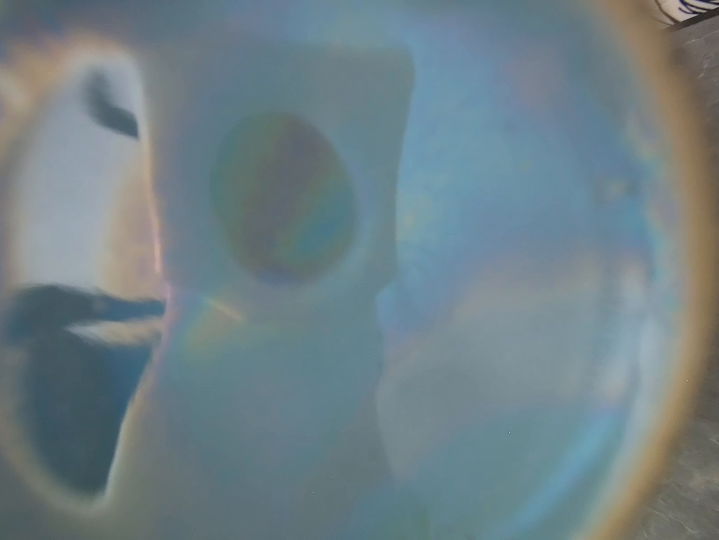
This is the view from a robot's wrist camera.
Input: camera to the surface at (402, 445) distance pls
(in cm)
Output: 9.6 centimetres
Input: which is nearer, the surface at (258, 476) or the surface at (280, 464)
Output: the surface at (280, 464)
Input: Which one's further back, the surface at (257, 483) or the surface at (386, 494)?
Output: the surface at (257, 483)
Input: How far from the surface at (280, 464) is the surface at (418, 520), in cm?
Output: 3.3 centimetres
